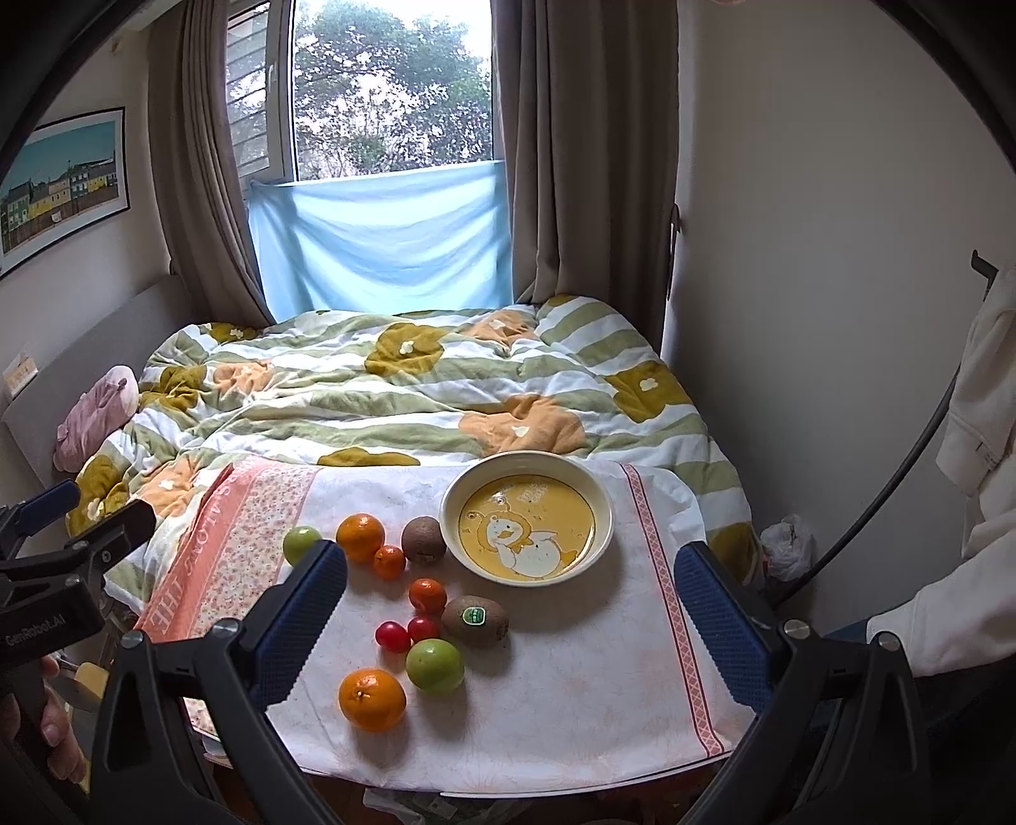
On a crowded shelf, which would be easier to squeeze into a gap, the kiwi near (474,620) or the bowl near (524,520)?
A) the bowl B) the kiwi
B
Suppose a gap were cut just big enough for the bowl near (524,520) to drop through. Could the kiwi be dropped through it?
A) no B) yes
B
